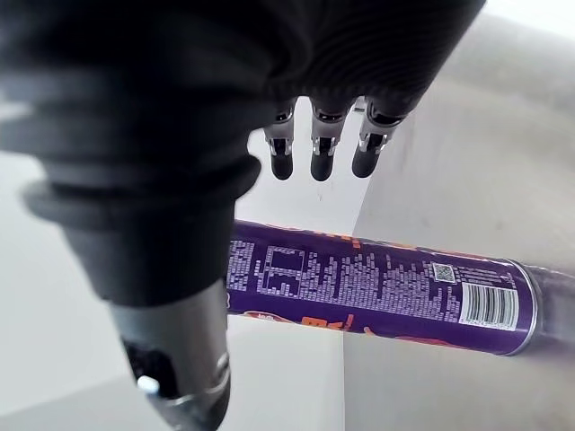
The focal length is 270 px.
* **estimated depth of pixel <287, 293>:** 6.4in
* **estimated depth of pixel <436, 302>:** 6.5in
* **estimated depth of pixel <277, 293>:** 6.4in
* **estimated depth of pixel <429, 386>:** 11.1in
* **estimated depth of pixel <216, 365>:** 2.9in
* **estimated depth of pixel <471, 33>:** 11.7in
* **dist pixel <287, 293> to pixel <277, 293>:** 0.2in
